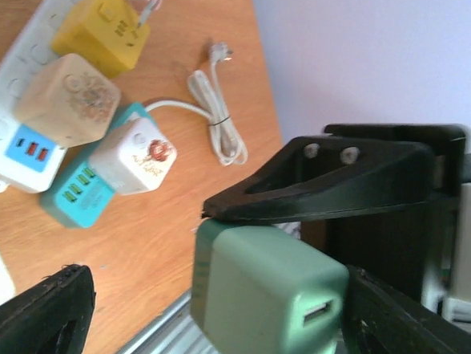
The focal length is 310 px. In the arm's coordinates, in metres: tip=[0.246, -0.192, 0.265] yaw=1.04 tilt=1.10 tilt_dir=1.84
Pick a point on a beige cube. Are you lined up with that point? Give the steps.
Beige cube: at (66, 98)
Spot straight below the gripper: (214, 283)
Gap right in the picture ≈ 0.028 m, ignoring height (the point only appears left of the landing spot because of the viewpoint)
Gap up in the picture ≈ 0.122 m
Picture right, in the arm's axes = (cos(yaw), sin(yaw)) = (cos(1.04), sin(1.04)) = (0.506, 0.862)
Picture up, in the arm's axes = (-sin(yaw), cos(yaw)) = (-0.862, 0.506)
Move = gap right * picture right + gap up * picture up = 0.028 * (0.506, 0.862) + 0.122 * (-0.862, 0.506) = (-0.091, 0.086) m
Target = tip + move = (0.246, -0.192) + (-0.091, 0.086) = (0.155, -0.106) m
Distance to move = sqrt((-0.091)^2 + 0.086^2) = 0.125 m
Lined up (within 0.02 m)? 0.125 >= 0.02, so no
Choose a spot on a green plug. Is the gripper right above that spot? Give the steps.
Green plug: at (267, 299)
Spot straight below the gripper: (214, 283)
Gap right in the picture ≈ -0.007 m, ignoring height (the point only appears right of the landing spot because of the viewpoint)
Gap up in the picture ≈ -0.003 m
Picture right, in the arm's axes = (cos(yaw), sin(yaw)) = (cos(1.04), sin(1.04)) = (0.506, 0.862)
Picture up, in the arm's axes = (-sin(yaw), cos(yaw)) = (-0.862, 0.506)
Move = gap right * picture right + gap up * picture up = -0.007 * (0.506, 0.862) + (-0.003) * (-0.862, 0.506) = (-0.001, -0.008) m
Target = tip + move = (0.246, -0.192) + (-0.001, -0.008) = (0.245, -0.200) m
Distance to move = sqrt((-0.001)^2 + (-0.008)^2) = 0.008 m
Lined up (within 0.02 m)? 0.008 < 0.02, so yes
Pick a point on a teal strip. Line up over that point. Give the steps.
Teal strip: at (79, 193)
Spot straight below the gripper: (214, 283)
Gap right in the picture ≈ 0.082 m, ignoring height (the point only appears left of the landing spot because of the viewpoint)
Gap up in the picture ≈ 0.061 m
Picture right, in the arm's axes = (cos(yaw), sin(yaw)) = (cos(1.04), sin(1.04)) = (0.506, 0.862)
Picture up, in the arm's axes = (-sin(yaw), cos(yaw)) = (-0.862, 0.506)
Move = gap right * picture right + gap up * picture up = 0.082 * (0.506, 0.862) + 0.061 * (-0.862, 0.506) = (-0.011, 0.102) m
Target = tip + move = (0.246, -0.192) + (-0.011, 0.102) = (0.235, -0.090) m
Distance to move = sqrt((-0.011)^2 + 0.102^2) = 0.103 m
Lined up already (within 0.02 m)? 0.103 >= 0.02, so no
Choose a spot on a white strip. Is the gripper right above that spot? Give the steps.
White strip: at (6, 118)
Spot straight below the gripper: (214, 283)
Gap right in the picture ≈ 0.008 m, ignoring height (the point only appears left of the landing spot because of the viewpoint)
Gap up in the picture ≈ 0.114 m
Picture right, in the arm's axes = (cos(yaw), sin(yaw)) = (cos(1.04), sin(1.04)) = (0.506, 0.862)
Picture up, in the arm's axes = (-sin(yaw), cos(yaw)) = (-0.862, 0.506)
Move = gap right * picture right + gap up * picture up = 0.008 * (0.506, 0.862) + 0.114 * (-0.862, 0.506) = (-0.094, 0.065) m
Target = tip + move = (0.246, -0.192) + (-0.094, 0.065) = (0.152, -0.127) m
Distance to move = sqrt((-0.094)^2 + 0.065^2) = 0.114 m
Lined up (within 0.02 m)? 0.114 >= 0.02, so no
